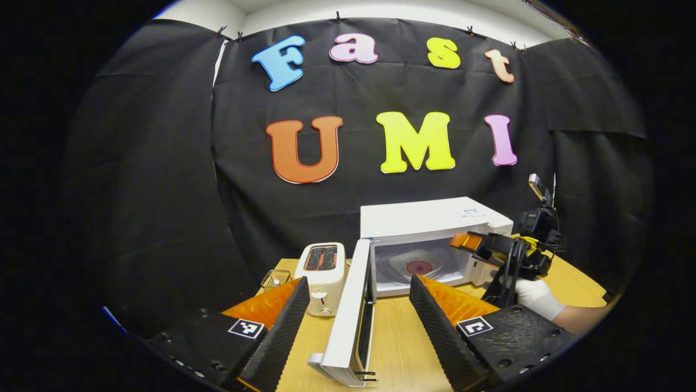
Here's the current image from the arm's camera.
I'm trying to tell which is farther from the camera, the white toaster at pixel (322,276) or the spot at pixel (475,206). spot at pixel (475,206)
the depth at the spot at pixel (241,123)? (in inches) 29.5
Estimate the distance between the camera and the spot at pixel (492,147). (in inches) 30.2
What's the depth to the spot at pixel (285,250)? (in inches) 34.1
